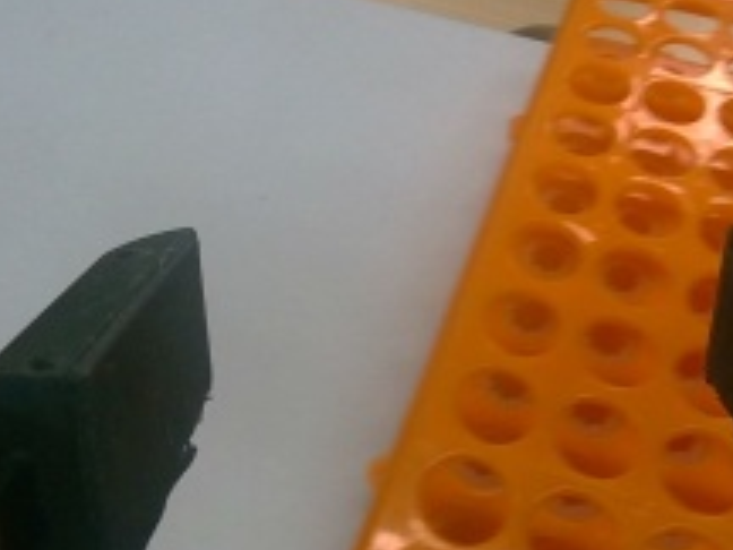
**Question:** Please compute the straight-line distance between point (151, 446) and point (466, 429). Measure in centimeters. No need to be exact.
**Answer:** 9cm.

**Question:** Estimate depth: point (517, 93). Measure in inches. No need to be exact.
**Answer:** 11in.

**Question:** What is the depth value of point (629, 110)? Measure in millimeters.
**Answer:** 212mm.

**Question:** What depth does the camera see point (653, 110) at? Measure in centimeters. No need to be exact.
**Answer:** 22cm.

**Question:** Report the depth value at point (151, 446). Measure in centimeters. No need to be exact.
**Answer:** 8cm.

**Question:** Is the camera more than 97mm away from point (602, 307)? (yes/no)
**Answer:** Yes.

